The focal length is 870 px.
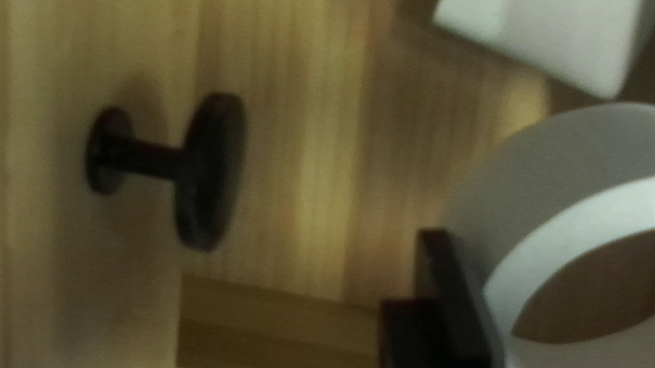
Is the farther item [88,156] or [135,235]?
[135,235]

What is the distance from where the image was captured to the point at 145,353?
0.668ft

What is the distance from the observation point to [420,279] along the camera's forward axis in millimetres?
143

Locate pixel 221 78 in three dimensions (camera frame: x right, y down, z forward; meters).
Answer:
(-0.032, -0.032, 0.269)

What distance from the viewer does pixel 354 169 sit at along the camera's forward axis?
10.51 inches

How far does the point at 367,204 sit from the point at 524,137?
11.4cm

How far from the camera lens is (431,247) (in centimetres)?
14.1

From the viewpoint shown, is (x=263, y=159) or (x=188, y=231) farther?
(x=263, y=159)

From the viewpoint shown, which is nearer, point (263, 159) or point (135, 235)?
point (135, 235)

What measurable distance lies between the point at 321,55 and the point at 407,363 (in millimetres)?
151

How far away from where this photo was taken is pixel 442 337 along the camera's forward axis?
0.399 ft

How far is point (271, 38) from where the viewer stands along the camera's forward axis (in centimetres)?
26.3

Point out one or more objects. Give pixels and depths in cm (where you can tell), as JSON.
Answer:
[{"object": "black knob", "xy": [209, 170], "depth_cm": 15.8}, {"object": "white ring", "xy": [594, 154]}]

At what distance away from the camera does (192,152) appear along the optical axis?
15.5 cm

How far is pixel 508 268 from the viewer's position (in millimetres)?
134

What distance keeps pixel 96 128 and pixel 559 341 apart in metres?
0.159

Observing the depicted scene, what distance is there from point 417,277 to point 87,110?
67 millimetres

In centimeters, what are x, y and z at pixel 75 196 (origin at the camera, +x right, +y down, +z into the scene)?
(-4.6, 0.3, 16.0)
